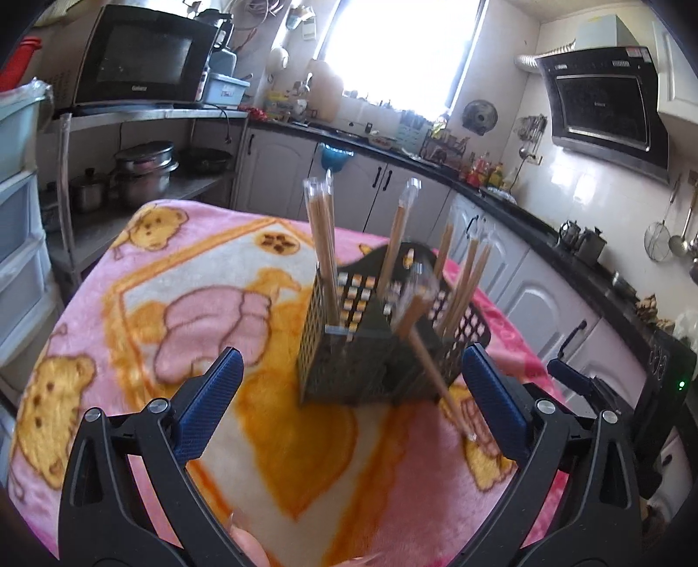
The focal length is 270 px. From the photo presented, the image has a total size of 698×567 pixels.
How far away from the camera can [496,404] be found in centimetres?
7.5

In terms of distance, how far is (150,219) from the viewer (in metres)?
0.416

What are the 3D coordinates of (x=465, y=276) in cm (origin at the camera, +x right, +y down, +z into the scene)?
(13.0, -0.2, 28.1)

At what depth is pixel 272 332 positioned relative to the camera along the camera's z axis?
31.4cm

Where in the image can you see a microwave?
(140, 61)

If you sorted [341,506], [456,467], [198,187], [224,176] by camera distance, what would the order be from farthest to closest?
[224,176], [198,187], [456,467], [341,506]

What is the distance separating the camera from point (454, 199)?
4.627 ft

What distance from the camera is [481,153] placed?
1.776 m

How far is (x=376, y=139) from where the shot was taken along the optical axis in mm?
1639

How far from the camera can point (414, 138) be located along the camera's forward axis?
178.5 cm

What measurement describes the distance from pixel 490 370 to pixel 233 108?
154.5 cm

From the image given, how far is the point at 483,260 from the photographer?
27.2 centimetres

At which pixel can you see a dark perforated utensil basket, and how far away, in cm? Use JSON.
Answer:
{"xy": [319, 314], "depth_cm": 21.6}

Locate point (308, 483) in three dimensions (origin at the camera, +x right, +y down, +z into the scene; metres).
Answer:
(-0.034, 0.173, 0.177)

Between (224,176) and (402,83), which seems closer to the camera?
(224,176)

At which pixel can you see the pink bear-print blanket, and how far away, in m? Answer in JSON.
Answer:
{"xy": [175, 279], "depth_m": 0.326}

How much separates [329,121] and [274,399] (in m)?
1.966

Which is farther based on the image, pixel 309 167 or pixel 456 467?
pixel 309 167

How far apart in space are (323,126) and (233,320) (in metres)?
1.843

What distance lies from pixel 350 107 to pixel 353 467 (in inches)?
82.57
